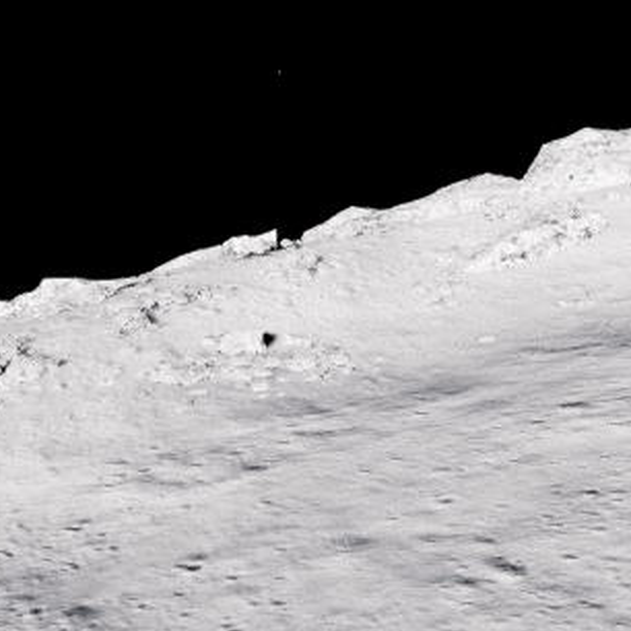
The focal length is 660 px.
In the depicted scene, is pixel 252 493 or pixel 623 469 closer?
pixel 623 469

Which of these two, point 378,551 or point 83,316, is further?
point 83,316

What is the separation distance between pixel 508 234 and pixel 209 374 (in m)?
26.5

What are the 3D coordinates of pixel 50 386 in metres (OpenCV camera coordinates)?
(-13.47, 3.94, 36.11)

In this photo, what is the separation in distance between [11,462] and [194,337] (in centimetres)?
1346

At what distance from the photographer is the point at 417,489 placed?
18.0m

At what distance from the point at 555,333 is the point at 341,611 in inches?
990

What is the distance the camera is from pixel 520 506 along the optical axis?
51.3ft

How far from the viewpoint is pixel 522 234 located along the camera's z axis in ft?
156

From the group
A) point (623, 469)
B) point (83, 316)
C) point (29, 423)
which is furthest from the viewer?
point (83, 316)

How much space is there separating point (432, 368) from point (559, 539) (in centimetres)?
1874

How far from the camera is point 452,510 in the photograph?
16273 mm

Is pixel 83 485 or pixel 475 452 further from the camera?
pixel 83 485

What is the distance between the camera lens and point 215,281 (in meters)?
50.0

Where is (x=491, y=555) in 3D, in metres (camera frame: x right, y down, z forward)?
(3.91, 5.34, 13.71)

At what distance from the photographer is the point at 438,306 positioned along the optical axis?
41.8m

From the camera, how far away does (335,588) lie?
1391 centimetres

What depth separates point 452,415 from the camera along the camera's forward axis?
2403cm

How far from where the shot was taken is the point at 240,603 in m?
14.2

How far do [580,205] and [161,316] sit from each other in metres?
34.5

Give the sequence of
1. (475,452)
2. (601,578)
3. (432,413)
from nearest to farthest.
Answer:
(601,578), (475,452), (432,413)

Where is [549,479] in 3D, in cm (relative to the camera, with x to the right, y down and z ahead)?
(629, 440, 1663)

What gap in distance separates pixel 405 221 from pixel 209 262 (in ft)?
61.1
